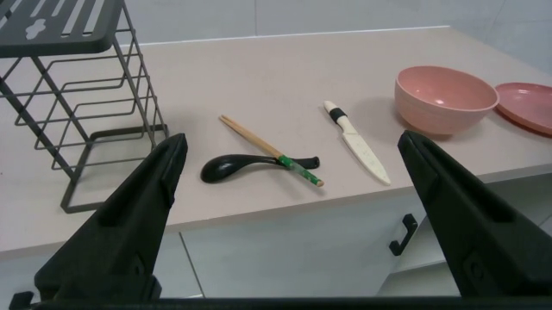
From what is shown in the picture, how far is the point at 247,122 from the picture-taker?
0.48 m

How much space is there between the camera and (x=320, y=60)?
2.212ft

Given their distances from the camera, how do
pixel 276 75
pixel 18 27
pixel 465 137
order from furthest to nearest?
pixel 276 75
pixel 465 137
pixel 18 27

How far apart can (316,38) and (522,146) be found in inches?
21.71

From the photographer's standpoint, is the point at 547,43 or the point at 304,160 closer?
the point at 304,160

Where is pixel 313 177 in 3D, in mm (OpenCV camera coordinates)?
(47, 23, 341)

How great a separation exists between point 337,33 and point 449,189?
2.740 ft

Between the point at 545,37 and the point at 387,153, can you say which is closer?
the point at 387,153

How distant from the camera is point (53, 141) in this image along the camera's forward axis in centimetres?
43.4

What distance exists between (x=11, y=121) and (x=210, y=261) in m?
0.42

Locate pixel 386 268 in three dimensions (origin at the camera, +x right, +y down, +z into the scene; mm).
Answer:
(241, 236, 599)

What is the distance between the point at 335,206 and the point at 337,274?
0.891 ft

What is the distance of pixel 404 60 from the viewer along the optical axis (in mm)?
688

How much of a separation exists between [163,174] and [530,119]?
2.122 feet

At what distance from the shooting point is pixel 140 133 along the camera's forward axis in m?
0.45

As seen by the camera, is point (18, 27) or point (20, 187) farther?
point (20, 187)

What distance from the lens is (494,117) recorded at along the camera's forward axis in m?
0.50

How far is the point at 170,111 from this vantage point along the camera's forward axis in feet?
1.65

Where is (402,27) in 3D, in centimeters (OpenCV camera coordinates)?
(39.6, -41.0, 86.3)

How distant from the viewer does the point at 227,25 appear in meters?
0.75

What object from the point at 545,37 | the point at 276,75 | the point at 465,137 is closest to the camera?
the point at 465,137

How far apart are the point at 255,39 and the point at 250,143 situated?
1.516 feet

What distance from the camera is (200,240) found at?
0.37 m
